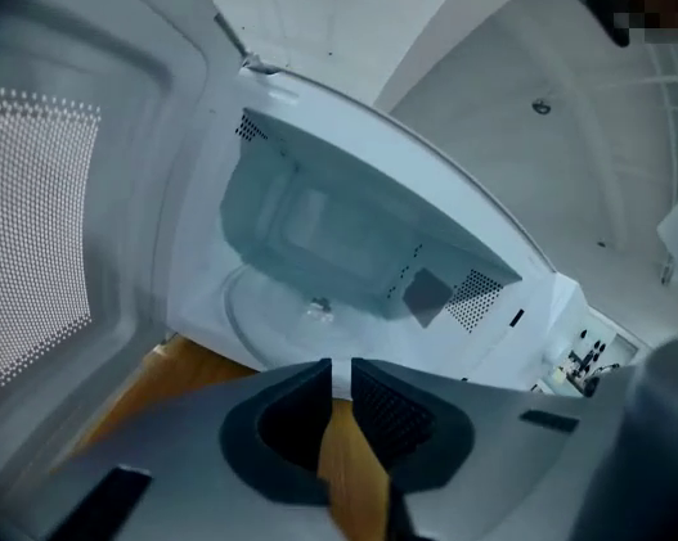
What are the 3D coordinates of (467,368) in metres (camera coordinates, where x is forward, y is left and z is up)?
(0.179, -0.141, -0.109)

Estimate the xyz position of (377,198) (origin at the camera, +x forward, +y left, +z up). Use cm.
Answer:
(32.6, -6.9, 12.8)

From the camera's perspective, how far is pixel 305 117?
9.6 cm

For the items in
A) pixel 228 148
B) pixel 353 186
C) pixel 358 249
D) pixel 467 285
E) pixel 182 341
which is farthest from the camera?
pixel 358 249

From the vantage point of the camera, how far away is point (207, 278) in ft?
0.578

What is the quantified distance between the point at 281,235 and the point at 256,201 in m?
0.112

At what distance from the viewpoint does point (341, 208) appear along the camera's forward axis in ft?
1.133

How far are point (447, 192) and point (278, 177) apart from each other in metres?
0.253

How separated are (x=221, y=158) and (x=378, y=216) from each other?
0.288 m

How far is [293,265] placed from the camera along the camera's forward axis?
35.9 centimetres

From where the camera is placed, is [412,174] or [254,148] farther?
[254,148]

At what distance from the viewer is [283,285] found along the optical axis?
0.917 ft

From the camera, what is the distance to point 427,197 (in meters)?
0.116

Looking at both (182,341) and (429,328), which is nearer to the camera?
(182,341)

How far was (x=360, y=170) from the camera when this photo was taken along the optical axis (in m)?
0.129

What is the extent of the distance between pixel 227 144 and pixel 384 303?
0.360 m

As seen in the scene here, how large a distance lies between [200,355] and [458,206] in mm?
257

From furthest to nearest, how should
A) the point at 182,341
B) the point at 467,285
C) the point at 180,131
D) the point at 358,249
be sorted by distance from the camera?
the point at 358,249
the point at 467,285
the point at 182,341
the point at 180,131

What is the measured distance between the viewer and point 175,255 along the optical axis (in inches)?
4.46

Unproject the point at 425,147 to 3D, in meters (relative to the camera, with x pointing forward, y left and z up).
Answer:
(0.104, -0.055, 0.078)

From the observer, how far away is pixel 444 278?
25.6 cm

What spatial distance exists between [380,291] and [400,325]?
112 mm
